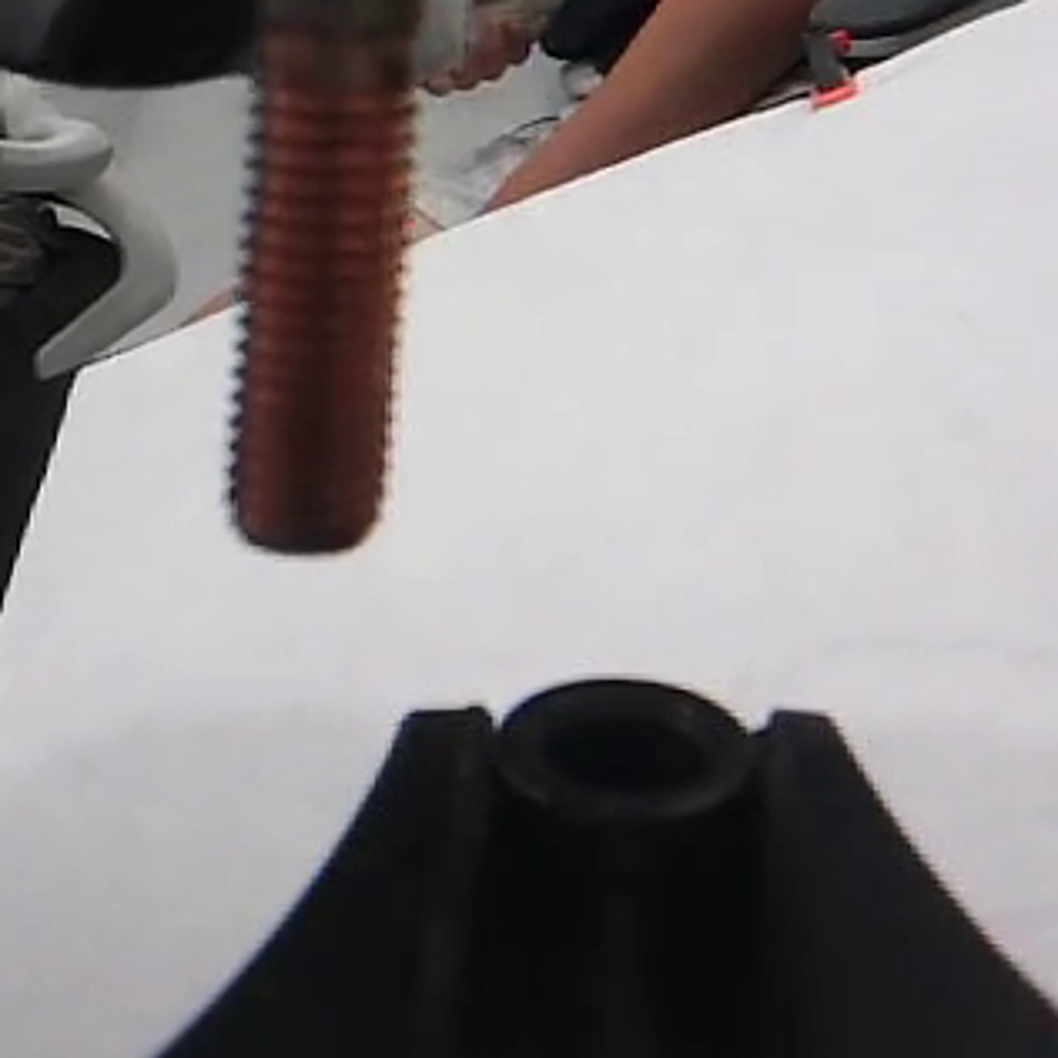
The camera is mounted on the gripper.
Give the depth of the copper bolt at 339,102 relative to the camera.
Roughly 3.4 inches.
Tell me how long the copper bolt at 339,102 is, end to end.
I'd put the copper bolt at 339,102 at 1.1 inches.
